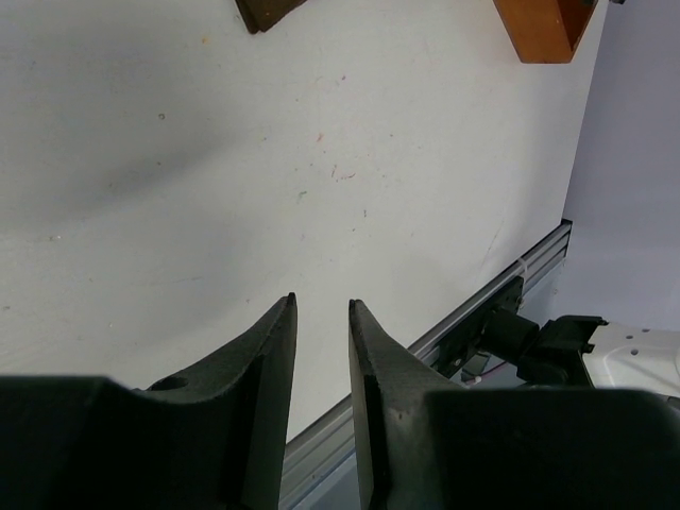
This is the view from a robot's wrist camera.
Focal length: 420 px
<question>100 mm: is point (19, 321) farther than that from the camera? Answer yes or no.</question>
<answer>Yes</answer>
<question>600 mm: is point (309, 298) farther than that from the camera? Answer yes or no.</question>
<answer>No</answer>
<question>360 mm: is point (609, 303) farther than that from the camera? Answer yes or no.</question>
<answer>Yes</answer>
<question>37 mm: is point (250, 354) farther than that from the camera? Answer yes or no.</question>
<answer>Yes</answer>
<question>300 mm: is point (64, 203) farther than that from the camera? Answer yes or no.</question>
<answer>No</answer>
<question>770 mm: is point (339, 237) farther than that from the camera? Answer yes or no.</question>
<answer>No</answer>
